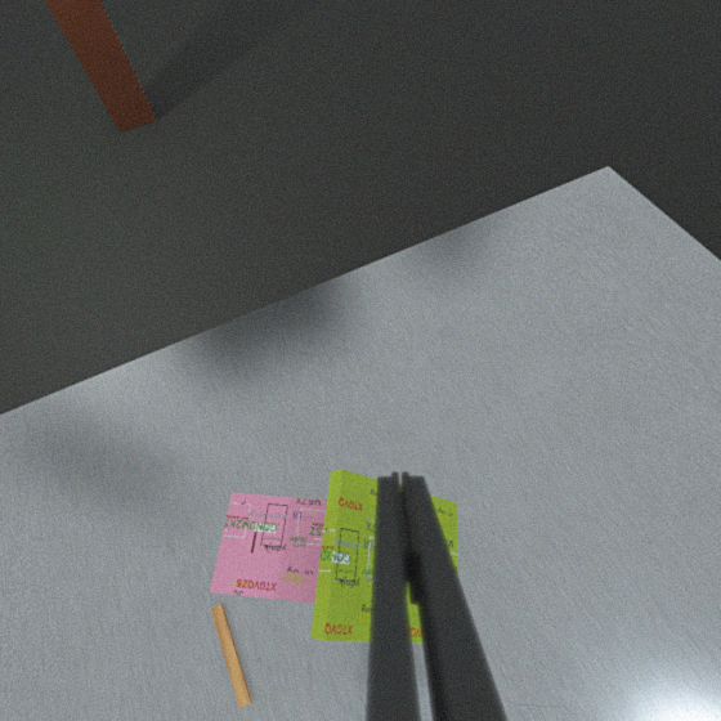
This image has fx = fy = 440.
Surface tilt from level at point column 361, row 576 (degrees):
43°
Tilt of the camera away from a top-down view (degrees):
29°
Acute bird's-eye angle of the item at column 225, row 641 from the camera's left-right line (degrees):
63°
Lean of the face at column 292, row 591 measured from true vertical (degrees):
90°
